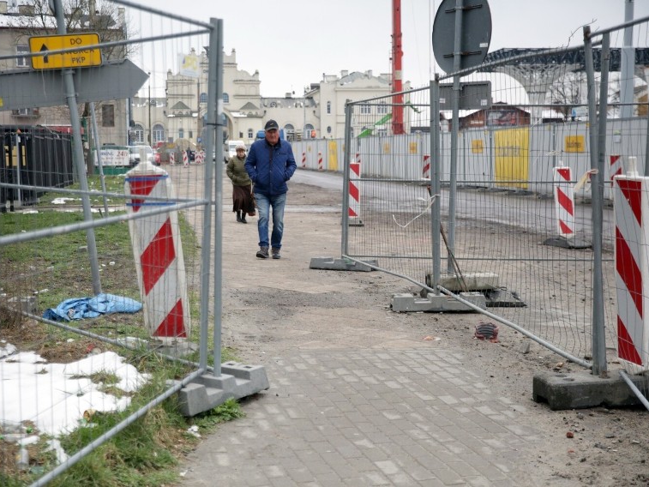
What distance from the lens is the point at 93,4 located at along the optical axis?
10340mm

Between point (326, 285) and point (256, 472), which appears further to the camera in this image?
point (326, 285)

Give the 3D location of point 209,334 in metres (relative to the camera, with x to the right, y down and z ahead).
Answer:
(-0.77, 0.61, 5.73)

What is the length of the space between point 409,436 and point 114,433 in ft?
5.47

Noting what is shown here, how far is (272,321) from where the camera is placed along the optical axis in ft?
27.0

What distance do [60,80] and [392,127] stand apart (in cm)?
499

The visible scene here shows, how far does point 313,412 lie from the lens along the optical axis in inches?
210

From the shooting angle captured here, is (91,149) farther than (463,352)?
Yes

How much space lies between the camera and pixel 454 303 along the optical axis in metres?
8.59

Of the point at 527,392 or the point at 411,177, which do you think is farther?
the point at 411,177

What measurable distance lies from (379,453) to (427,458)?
0.26m

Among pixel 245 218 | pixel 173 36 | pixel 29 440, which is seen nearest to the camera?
pixel 29 440

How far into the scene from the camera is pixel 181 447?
15.2 feet

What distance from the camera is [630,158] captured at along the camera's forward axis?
5692 mm

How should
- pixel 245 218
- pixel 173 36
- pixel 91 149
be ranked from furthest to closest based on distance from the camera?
pixel 245 218, pixel 91 149, pixel 173 36

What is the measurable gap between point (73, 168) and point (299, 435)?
584cm

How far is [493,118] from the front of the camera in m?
9.40

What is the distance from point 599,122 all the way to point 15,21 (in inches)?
654

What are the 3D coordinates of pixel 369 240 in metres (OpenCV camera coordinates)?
(0.77, -0.05, 14.55)

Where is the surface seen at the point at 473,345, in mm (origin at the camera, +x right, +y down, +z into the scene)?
(1266, 862, 7248)

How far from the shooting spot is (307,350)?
702cm

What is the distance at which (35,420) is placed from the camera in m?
4.52

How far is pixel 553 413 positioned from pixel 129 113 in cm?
362
